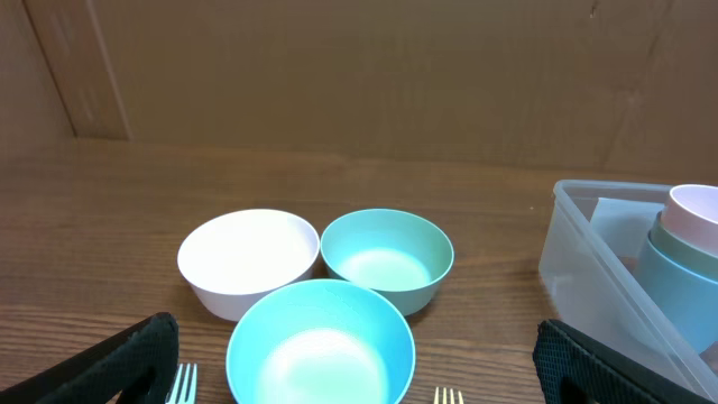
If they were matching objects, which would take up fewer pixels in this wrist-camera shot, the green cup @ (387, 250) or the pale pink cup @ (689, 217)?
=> The green cup.
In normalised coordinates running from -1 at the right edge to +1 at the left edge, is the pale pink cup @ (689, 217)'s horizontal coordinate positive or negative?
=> Negative.
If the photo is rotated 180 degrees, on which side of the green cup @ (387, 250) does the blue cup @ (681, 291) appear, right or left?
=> Left.
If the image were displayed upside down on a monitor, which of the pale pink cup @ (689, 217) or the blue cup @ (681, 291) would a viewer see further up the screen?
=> The blue cup.
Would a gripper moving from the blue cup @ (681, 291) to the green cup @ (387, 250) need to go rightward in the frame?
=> No.
